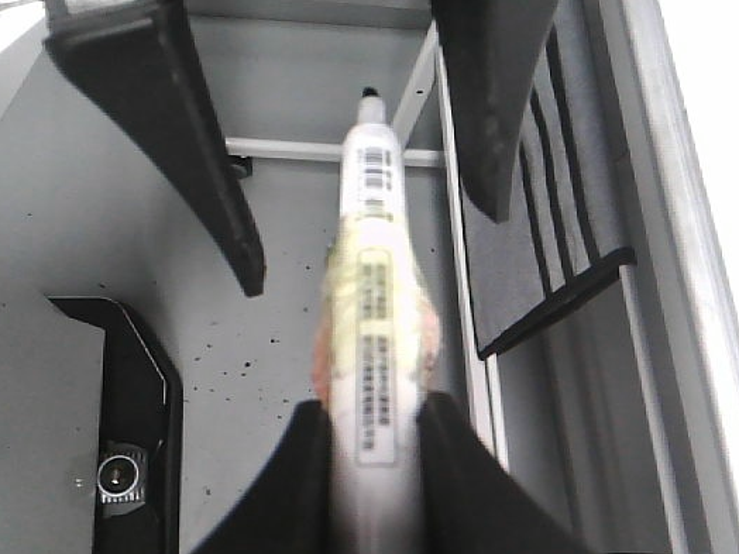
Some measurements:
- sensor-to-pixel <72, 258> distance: 113.1 cm
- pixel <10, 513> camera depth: 65.9 cm
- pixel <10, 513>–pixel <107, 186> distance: 65.7 cm
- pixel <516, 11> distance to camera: 13.9 cm
